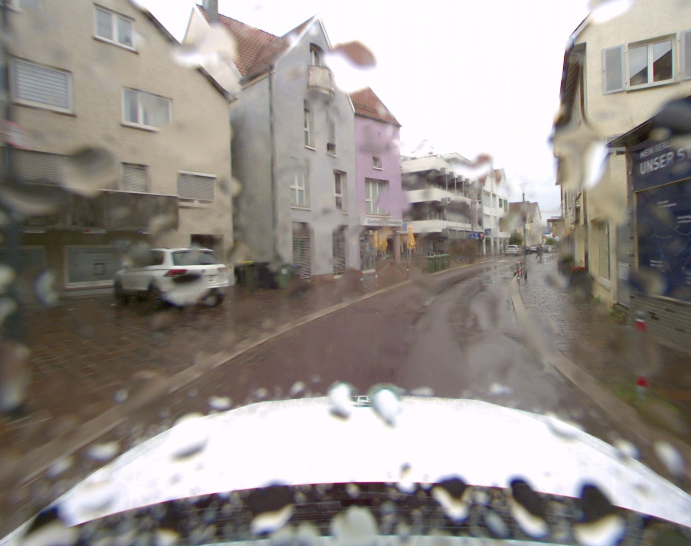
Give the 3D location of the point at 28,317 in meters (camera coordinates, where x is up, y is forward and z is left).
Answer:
(-0.41, 3.74, 3.00)

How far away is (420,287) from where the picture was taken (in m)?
15.4

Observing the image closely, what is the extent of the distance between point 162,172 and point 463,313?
1232 centimetres

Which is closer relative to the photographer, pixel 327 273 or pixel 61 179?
pixel 61 179

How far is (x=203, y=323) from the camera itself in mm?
9840

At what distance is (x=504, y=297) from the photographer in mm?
12106

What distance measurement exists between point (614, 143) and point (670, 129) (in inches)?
53.0

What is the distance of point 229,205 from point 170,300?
26.3ft

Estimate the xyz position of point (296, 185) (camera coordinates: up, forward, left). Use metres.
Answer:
(3.97, 17.21, 2.26)

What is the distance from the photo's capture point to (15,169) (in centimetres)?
355

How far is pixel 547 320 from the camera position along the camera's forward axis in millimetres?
8024

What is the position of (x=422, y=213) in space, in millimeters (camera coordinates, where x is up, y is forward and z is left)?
(6965, 43562, -9041)

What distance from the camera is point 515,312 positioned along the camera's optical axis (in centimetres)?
934

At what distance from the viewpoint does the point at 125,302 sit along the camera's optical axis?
1150 centimetres

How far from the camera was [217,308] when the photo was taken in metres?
10.1

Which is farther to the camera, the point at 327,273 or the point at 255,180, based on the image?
the point at 327,273

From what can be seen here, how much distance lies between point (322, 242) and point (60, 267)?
395 inches

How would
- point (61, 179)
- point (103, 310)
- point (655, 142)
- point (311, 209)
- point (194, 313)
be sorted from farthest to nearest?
point (311, 209), point (103, 310), point (61, 179), point (194, 313), point (655, 142)

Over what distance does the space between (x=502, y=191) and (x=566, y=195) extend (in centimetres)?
4808

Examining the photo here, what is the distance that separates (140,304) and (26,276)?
25.8 feet

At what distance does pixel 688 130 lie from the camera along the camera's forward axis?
5113 mm

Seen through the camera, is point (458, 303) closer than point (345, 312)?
No

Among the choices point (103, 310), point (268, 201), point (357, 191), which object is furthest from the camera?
point (357, 191)
